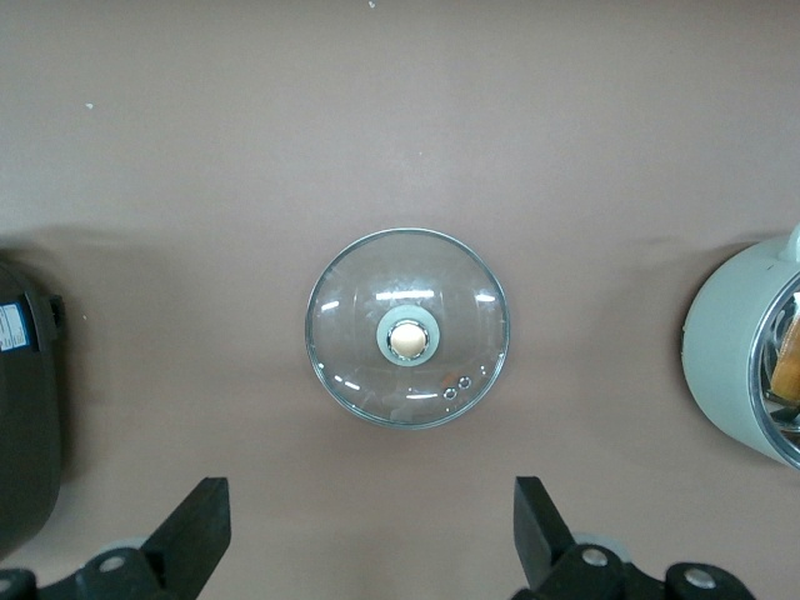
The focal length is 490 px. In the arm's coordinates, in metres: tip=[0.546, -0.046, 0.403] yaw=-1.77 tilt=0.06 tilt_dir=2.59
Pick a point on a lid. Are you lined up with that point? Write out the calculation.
Lid: at (406, 318)
Going straight down, the gripper lands at: (401, 313)
Error right in the picture ~ 0.006 m
Error up in the picture ~ -0.004 m
Picture right, in the arm's axes = (cos(yaw), sin(yaw)) = (cos(-1.77), sin(-1.77)) = (-0.198, -0.980)
Picture up, in the arm's axes = (-sin(yaw), cos(yaw)) = (0.980, -0.198)
Move = error right * picture right + error up * picture up = 0.006 * (-0.198, -0.980) + (-0.004) * (0.980, -0.198) = (-0.005, -0.005) m
Target = tip + move = (0.546, -0.046) + (-0.005, -0.005) = (0.541, -0.051) m
Length of the move = sqrt((-0.005)**2 + (-0.005)**2) = 0.007 m
Lined up (within 0.02 m)? 0.007 < 0.02, so yes
